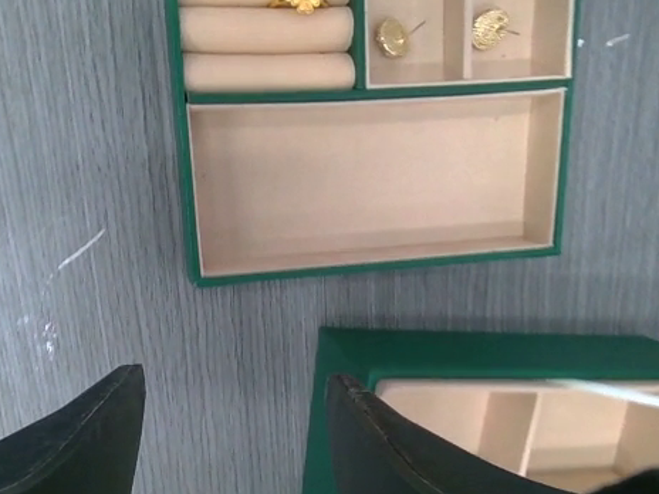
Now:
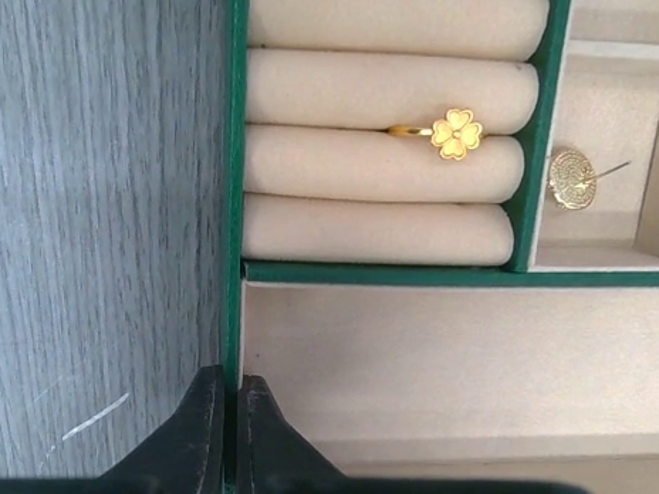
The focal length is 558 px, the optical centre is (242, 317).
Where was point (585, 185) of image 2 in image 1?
[403, 40]
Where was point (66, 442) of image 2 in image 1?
[60, 271]
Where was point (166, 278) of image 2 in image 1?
[124, 138]
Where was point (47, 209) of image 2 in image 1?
[38, 90]
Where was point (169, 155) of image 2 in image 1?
[118, 48]
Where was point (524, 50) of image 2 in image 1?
out of view
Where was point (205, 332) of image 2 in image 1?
[155, 179]
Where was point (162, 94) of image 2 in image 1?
[110, 6]
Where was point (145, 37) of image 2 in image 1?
out of view
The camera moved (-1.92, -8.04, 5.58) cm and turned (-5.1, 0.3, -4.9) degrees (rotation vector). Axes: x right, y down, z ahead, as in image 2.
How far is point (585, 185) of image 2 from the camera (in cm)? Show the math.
In image 1: (403, 40)
Lens distortion: small
Without the rotation = (403, 40) rotated by (5.1, -0.3, 4.9) degrees = (434, -9)
Parallax in y = -9 − 185 = -194 px
Pixels from centre = -9 − 317 = -326 px
Depth = (focal length × move down − pixels from centre × move ahead) / parallax = (558 × (-8.04) − (-326) × 5.58) / (-194) = (-4486.32 − (-1819.08)) / (-194) = -2667.24 / (-194) = 13.7 cm
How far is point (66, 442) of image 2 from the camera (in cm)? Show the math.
In image 1: (60, 271)
Lens distortion: small
Without the rotation = (60, 271) rotated by (5.1, -0.3, 4.9) degrees = (61, 205)
Parallax in y = 205 − 442 = -237 px
Pixels from centre = 205 − 317 = -112 px
Depth = (focal length × move down − pixels from centre × move ahead) / parallax = (558 × (-8.04) − (-112) × 5.58) / (-237) = (-4486.32 − (-624.96)) / (-237) = -3861.36 / (-237) = 16.3 cm
